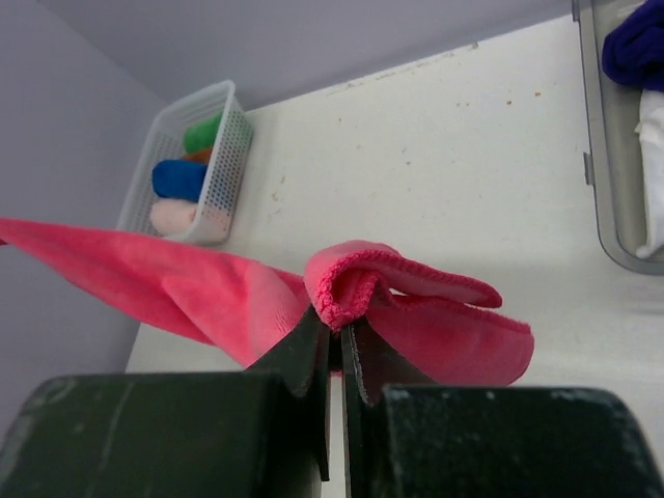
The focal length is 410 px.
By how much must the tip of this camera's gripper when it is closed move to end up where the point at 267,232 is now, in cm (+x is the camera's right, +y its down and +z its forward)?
(-13.0, -5.9, 58.6)

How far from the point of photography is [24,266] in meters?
0.71

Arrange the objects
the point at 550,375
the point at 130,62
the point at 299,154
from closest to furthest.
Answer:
the point at 550,375 < the point at 299,154 < the point at 130,62

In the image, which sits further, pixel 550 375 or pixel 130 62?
pixel 130 62

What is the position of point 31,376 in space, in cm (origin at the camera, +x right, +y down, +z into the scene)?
(-54.6, 21.3, 71.2)

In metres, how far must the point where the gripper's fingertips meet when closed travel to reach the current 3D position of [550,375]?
0.37

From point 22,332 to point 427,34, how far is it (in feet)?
2.80

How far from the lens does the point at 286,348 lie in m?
0.09

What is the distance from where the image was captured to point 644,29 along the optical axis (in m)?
0.41

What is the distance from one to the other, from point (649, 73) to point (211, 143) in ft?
2.35

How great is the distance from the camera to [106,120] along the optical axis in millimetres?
841

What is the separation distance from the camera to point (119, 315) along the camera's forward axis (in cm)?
84.8

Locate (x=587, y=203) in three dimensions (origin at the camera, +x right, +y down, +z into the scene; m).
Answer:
(0.284, -0.059, 0.464)

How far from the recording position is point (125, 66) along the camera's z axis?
33.86 inches

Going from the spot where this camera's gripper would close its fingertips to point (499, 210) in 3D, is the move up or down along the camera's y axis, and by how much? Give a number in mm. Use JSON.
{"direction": "up", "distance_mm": 76}

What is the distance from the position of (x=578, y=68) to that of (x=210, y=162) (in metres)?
0.58

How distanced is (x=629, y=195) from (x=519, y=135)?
0.514 feet

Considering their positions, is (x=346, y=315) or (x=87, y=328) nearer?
(x=346, y=315)

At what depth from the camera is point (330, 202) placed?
2.230 ft

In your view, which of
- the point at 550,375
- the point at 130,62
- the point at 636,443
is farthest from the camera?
the point at 130,62

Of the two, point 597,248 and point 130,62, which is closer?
point 597,248

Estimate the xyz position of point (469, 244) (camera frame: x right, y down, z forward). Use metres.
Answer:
(0.166, -0.014, 0.524)

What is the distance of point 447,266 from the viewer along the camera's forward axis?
1.735 ft

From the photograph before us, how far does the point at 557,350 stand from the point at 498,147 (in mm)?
275

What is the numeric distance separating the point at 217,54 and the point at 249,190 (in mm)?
267

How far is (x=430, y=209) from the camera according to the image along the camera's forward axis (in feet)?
1.88

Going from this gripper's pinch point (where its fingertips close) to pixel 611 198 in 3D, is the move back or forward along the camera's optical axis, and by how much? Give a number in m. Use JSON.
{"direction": "forward", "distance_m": 0.229}
